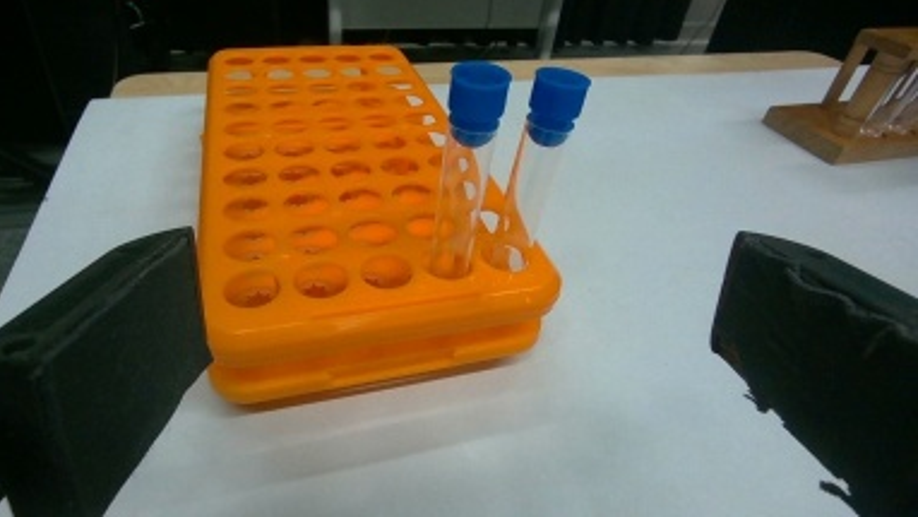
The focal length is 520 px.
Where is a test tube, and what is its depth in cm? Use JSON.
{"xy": [477, 99], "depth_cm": 13.6}
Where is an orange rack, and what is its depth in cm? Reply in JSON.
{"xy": [332, 311], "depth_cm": 16.7}
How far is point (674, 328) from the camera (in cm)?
23.5
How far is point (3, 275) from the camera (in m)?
1.073
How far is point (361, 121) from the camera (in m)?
0.269
